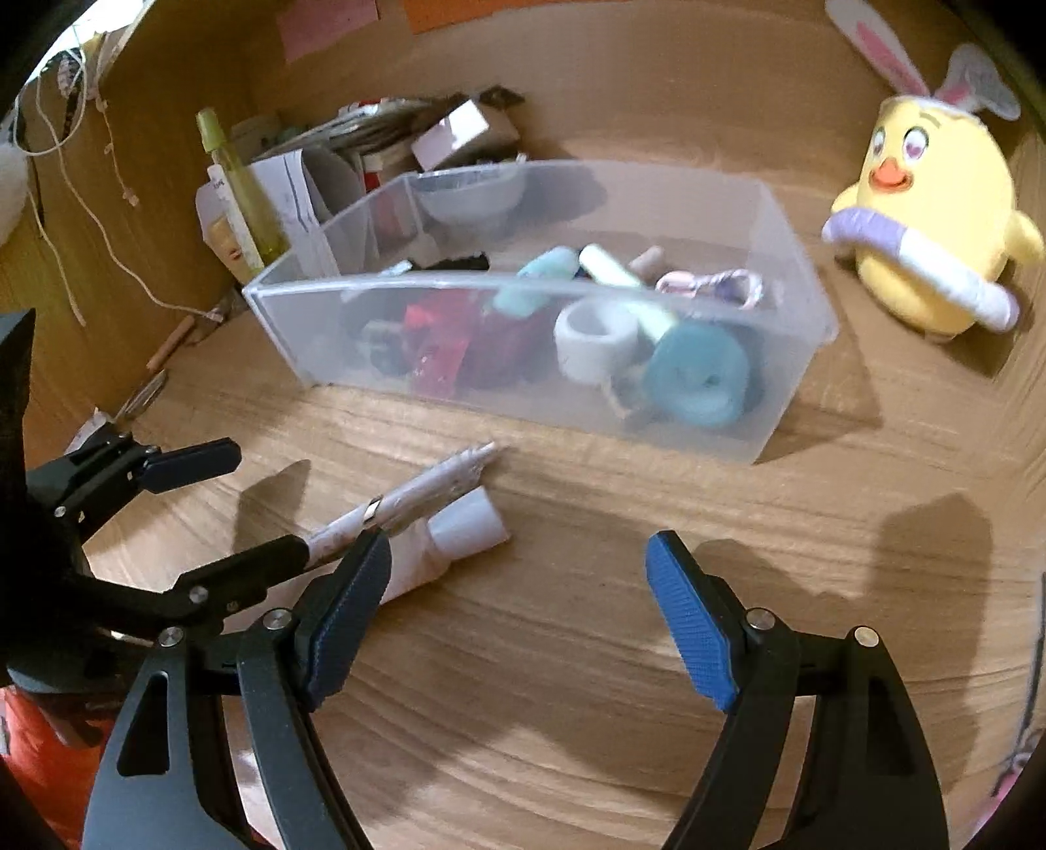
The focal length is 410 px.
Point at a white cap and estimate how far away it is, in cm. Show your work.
Pixel: (470, 526)
Edge pixels: (435, 546), (496, 511)
Apparent span = √((496 - 435)² + (546 - 511)²) = 70 px
Real span ≈ 2.4 cm
Distance from the camera = focal length × real span / apparent span = 410 × 2.4 / 70 = 14.1 cm
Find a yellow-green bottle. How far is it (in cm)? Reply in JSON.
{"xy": [248, 193], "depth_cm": 25.6}
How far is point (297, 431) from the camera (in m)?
0.207
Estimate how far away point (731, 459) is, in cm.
15.0
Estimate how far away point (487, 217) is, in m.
0.263
